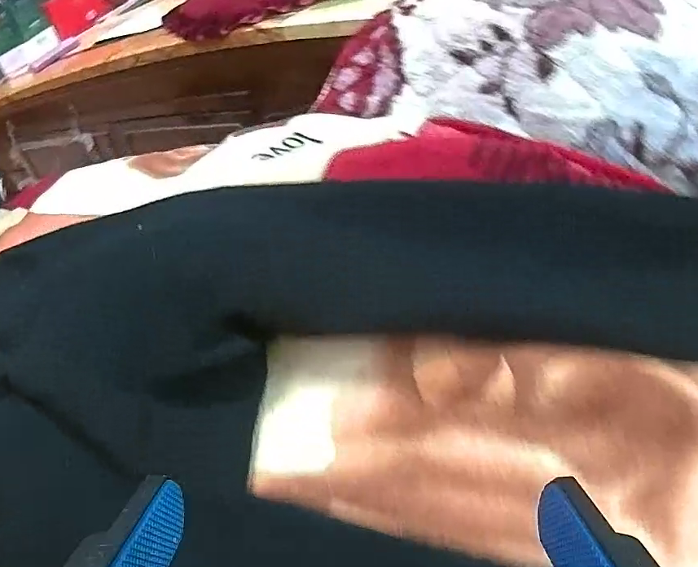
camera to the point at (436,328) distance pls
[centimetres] 19.5 cm
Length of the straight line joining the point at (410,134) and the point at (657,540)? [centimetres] 29.5 cm
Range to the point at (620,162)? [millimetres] 315 mm
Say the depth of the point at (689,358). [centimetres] 17.5 cm
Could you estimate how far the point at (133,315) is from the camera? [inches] 8.6 in
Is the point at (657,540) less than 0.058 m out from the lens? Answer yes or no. no
